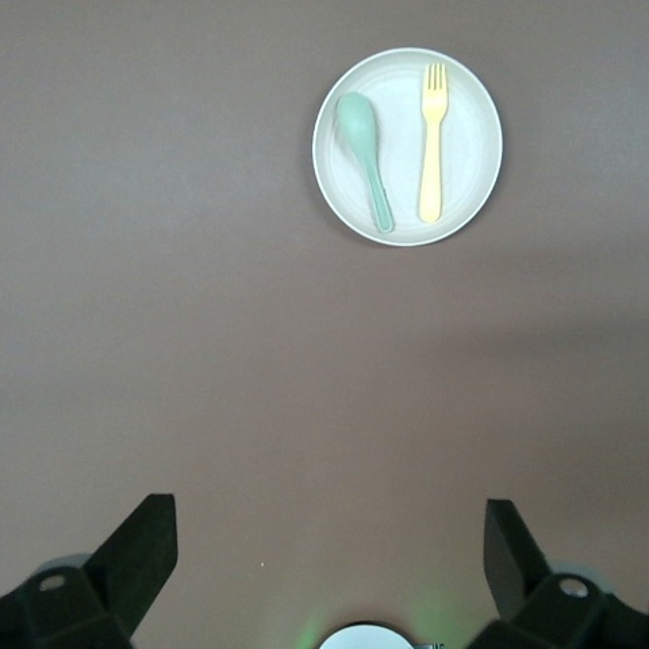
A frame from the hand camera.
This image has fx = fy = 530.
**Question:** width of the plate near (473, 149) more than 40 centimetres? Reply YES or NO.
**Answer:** NO

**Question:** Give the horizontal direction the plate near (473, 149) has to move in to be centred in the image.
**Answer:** left

